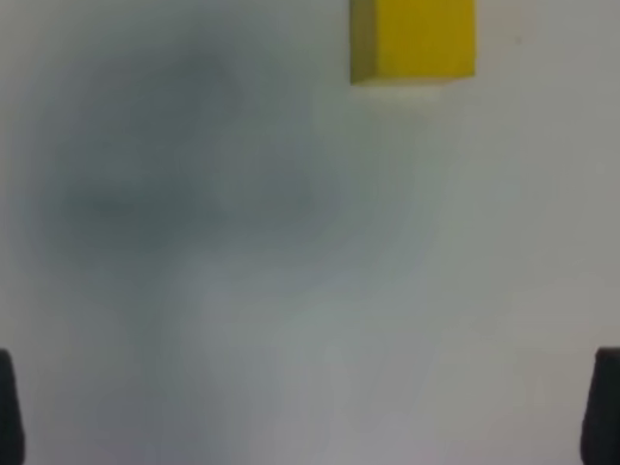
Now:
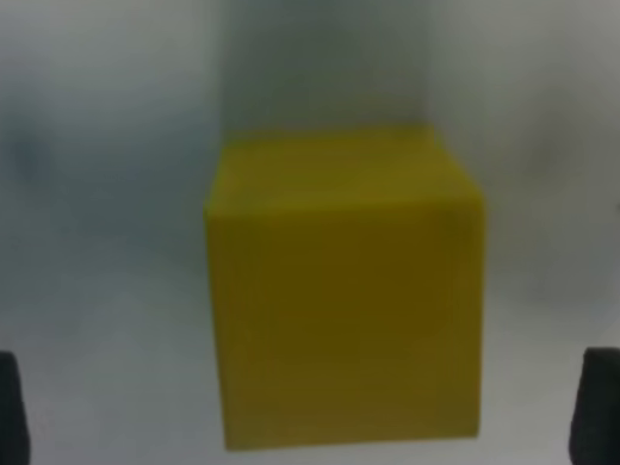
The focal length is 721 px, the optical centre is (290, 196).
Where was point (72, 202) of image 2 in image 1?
[274, 26]
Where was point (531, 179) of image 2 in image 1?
[475, 29]
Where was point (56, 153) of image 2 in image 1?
[269, 2]
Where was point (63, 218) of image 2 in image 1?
[269, 34]
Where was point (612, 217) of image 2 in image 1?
[510, 49]
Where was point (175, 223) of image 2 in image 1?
[320, 40]
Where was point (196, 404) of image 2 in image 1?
[322, 138]
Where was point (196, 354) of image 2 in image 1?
[324, 110]
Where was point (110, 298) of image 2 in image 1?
[286, 76]
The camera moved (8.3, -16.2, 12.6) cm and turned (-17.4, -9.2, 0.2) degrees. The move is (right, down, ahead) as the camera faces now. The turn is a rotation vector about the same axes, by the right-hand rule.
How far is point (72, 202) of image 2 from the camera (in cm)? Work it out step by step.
Same point in image 1: (274, 26)
Lens distortion: small
Without the rotation = (274, 26) rotated by (17.4, 9.2, -0.2) degrees = (396, -235)
Parallax in y = -235 - 202 = -437 px
Pixels from centre = -235 - 196 = -431 px
Depth = (focal length · move down - pixels from centre · move ahead) / parallax = (721 · (-16.2) - (-431) · 12.6) / (-437) = (-11680.2 - (-5430.6)) / (-437) = -6249.6 / (-437) = 14.3 cm
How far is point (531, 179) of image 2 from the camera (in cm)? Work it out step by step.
Same point in image 1: (475, 29)
Lens distortion: small
Without the rotation = (475, 29) rotated by (17.4, 9.2, -0.2) degrees = (640, -249)
Parallax in y = -249 - 179 = -428 px
Pixels from centre = -249 - 196 = -445 px
Depth = (focal length · move down - pixels from centre · move ahead) / parallax = (721 · (-16.2) - (-445) · 12.6) / (-428) = (-11680.2 - (-5607)) / (-428) = -6073.2 / (-428) = 14.2 cm
